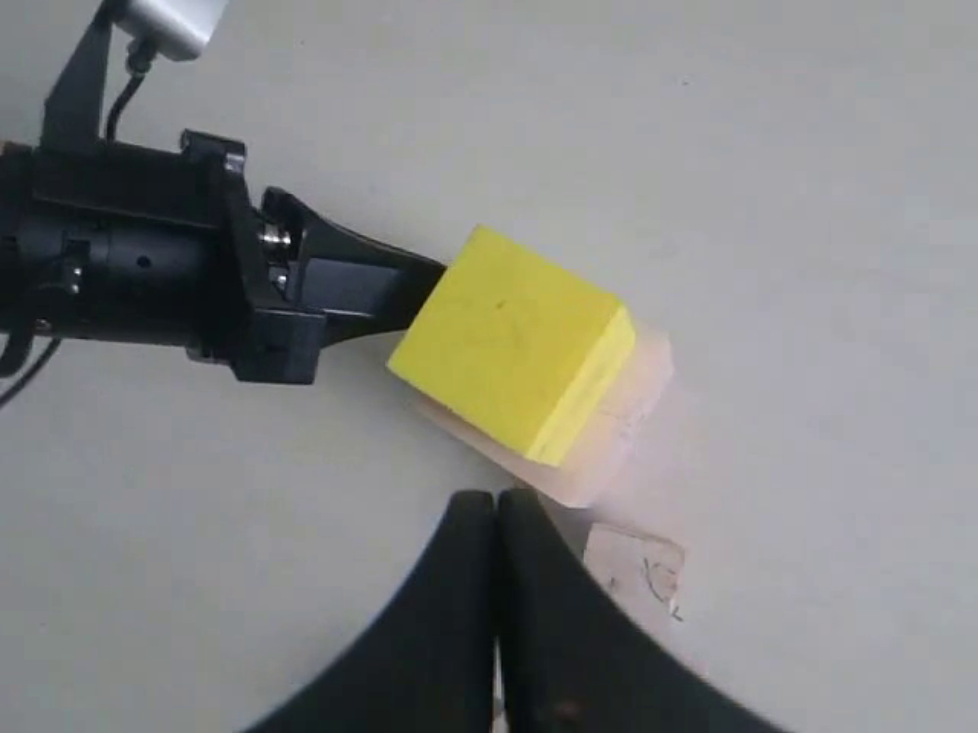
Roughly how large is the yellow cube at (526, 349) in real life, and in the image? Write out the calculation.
Physical size ≈ 7.1 cm
Opposite edges: (434, 290), (599, 396)
Size in the image = sqrt((599 - 434)^2 + (396 - 290)^2) = 196 px
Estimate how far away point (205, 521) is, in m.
0.424
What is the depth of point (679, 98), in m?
0.400
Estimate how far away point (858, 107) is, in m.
0.371
